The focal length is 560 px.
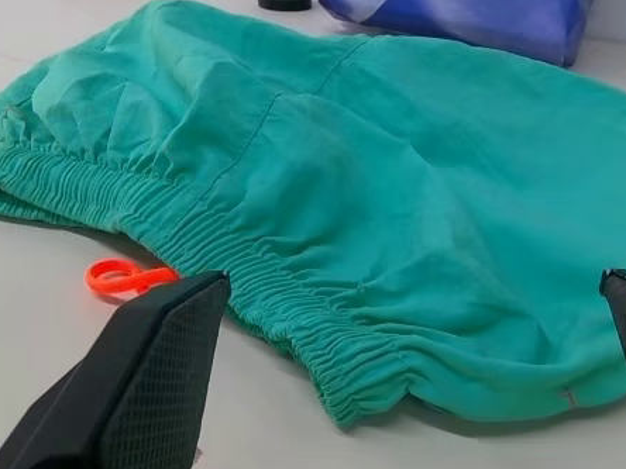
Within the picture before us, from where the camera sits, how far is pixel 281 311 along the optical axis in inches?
6.96

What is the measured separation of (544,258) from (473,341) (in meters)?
0.060

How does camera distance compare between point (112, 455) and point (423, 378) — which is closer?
point (112, 455)

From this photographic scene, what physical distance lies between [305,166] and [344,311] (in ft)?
0.221

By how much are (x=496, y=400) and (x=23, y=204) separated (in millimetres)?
210

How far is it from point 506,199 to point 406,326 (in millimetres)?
116

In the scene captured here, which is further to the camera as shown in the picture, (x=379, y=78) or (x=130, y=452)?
(x=379, y=78)

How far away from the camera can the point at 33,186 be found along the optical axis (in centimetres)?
24.4

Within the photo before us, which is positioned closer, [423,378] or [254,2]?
[423,378]

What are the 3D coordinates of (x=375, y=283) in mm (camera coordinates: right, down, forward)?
(21, 16, 184)

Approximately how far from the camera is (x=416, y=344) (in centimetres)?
15.7

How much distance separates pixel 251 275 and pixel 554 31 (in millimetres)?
392

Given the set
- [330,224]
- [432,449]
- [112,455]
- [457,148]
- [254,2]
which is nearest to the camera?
[112,455]

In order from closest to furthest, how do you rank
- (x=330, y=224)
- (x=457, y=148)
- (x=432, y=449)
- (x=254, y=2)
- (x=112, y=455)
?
(x=112, y=455)
(x=432, y=449)
(x=330, y=224)
(x=457, y=148)
(x=254, y=2)

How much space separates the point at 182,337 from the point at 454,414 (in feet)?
0.342

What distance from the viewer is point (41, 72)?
1.015 ft

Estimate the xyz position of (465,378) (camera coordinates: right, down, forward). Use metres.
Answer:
(0.043, 0.041, 0.155)

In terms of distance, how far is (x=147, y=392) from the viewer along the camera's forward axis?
0.068 m

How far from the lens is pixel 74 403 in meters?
0.064

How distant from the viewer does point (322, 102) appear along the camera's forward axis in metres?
0.263

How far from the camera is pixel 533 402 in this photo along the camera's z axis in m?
0.155

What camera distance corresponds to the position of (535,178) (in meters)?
0.292

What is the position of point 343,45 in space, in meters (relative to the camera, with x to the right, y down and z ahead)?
(0.019, -0.114, 0.339)
